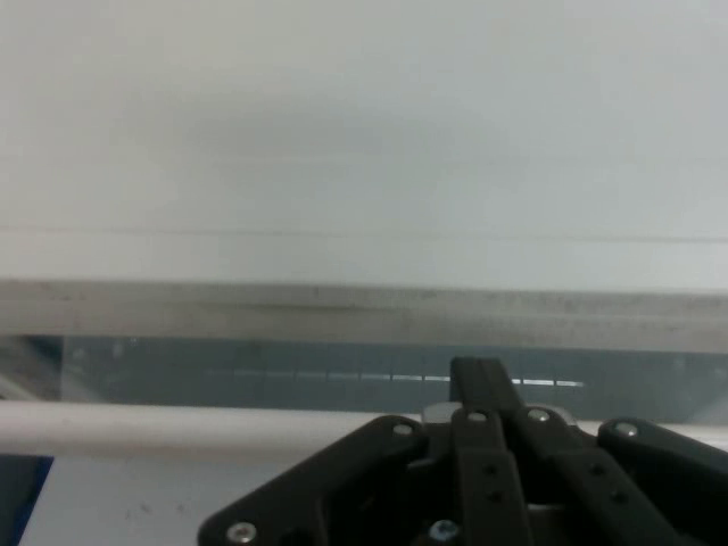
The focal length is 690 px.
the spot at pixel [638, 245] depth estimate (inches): 10
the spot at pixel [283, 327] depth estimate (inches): 11
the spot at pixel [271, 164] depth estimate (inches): 11
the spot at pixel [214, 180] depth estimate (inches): 11
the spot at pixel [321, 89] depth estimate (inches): 11
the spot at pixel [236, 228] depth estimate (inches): 10
